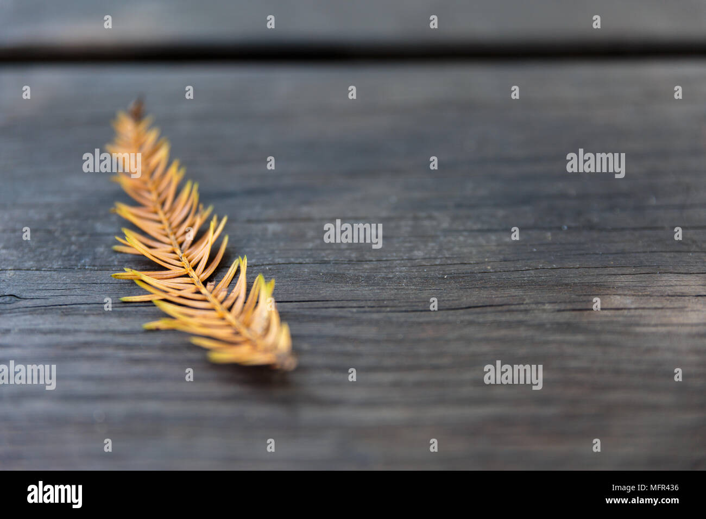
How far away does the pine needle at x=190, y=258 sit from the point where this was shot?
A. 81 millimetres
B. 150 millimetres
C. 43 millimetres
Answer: B. 150 millimetres
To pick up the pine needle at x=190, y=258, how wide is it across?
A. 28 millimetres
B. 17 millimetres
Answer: A. 28 millimetres
